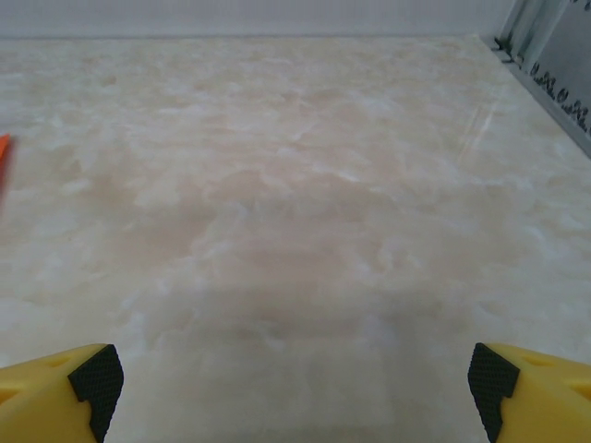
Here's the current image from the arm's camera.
What three-part shift, in the hand's frame, reaches the paper plane at pixel [3, 152]?
A) 20.0 centimetres to the right / 1.0 centimetres up / 17.5 centimetres forward
B) 20.0 centimetres to the left / 1.0 centimetres up / 17.5 centimetres forward
B
